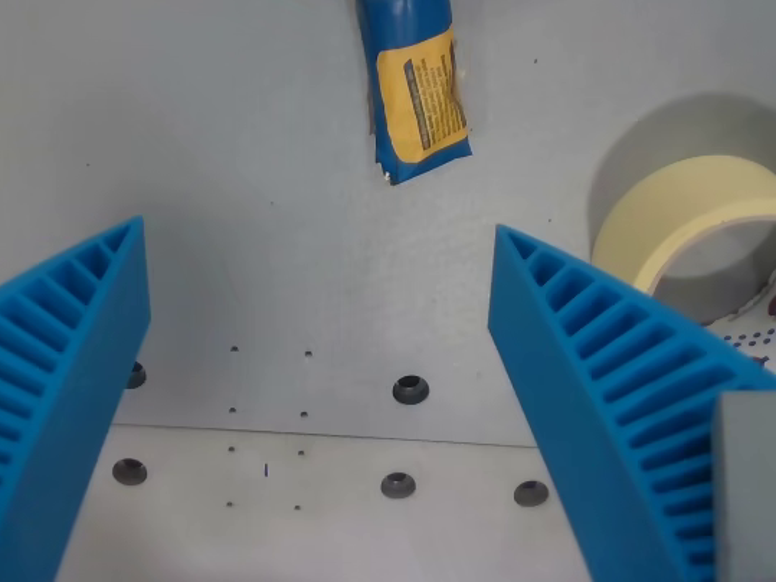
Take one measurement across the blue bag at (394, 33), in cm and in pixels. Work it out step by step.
True size: about 3.5 cm
Opposite edges: (363, 38), (453, 26)
Size in the image = sqrt((453 - 363)^2 + (38 - 26)^2) = 91 px
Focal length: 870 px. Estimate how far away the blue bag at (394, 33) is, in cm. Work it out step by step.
Distance from the camera = focal length * true size / size in the image = 870 * 3.5 / 91 = 33.5 cm
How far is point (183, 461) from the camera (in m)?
0.452
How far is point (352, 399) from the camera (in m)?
0.436
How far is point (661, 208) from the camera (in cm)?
36.1
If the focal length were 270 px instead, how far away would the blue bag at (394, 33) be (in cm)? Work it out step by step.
Distance from the camera = focal length * true size / size in the image = 270 * 3.5 / 91 = 10.4 cm
